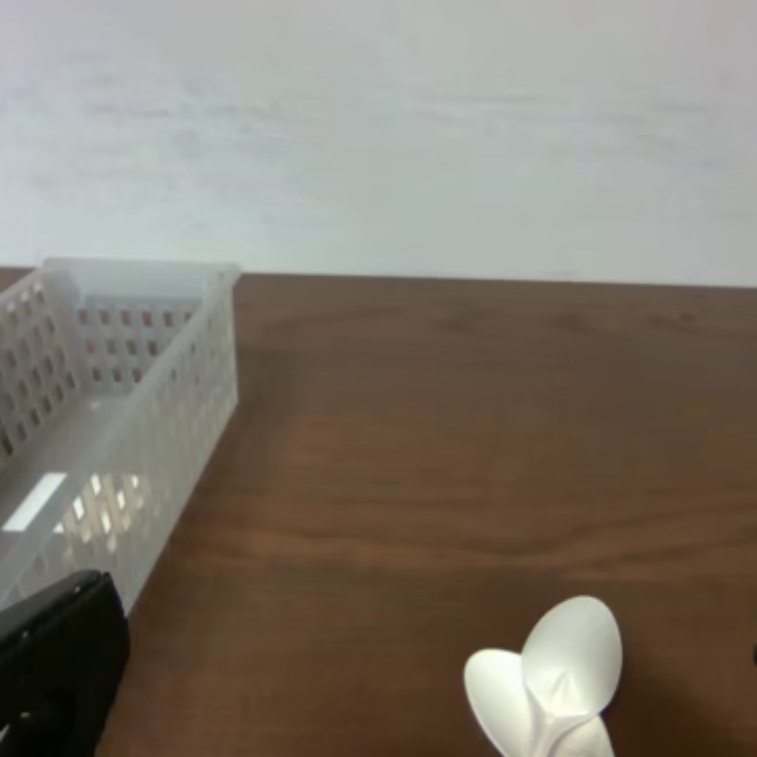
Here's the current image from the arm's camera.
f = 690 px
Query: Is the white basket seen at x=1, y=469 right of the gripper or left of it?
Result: Left
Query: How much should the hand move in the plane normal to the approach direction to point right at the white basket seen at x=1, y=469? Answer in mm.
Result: Left 232 mm, then down 125 mm
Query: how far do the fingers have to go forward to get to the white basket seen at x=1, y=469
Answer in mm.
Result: ~235 mm
